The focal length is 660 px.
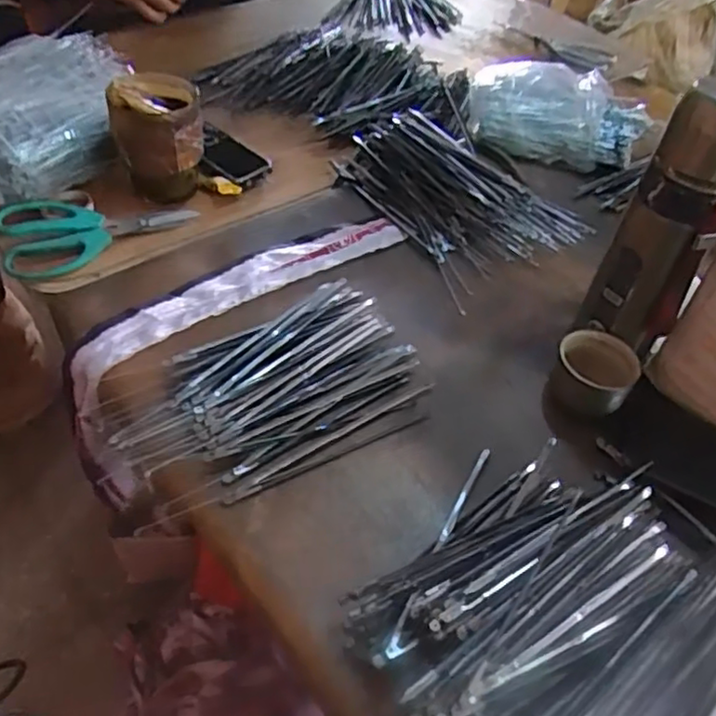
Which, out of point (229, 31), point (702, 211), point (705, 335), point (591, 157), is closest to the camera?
point (702, 211)

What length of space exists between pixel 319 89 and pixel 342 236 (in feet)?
1.019

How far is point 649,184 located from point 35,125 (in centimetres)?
57.0

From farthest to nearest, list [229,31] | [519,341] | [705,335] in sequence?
[229,31] → [519,341] → [705,335]

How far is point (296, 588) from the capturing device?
43.1cm

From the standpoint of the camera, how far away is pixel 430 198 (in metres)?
0.717

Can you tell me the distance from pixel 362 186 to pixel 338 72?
26.5cm

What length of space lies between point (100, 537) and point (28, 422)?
284 millimetres

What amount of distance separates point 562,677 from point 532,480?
0.145 metres

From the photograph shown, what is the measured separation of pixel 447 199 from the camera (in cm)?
70.4

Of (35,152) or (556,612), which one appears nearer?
(556,612)

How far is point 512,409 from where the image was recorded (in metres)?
0.542

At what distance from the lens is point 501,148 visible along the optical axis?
0.812 metres

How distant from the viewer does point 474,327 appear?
1.987 ft

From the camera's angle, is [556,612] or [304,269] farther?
[304,269]

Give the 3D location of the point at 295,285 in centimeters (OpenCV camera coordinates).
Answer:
(-5.9, -6.8, 61.8)

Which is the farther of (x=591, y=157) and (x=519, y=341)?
(x=591, y=157)

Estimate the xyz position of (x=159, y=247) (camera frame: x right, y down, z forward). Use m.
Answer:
(-0.195, -0.108, 0.646)

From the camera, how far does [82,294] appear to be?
594 mm

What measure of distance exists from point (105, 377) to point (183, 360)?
0.063 meters

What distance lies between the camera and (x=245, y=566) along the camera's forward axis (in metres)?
0.445

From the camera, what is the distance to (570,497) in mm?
463

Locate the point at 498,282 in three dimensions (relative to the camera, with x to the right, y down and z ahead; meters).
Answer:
(0.141, -0.076, 0.659)
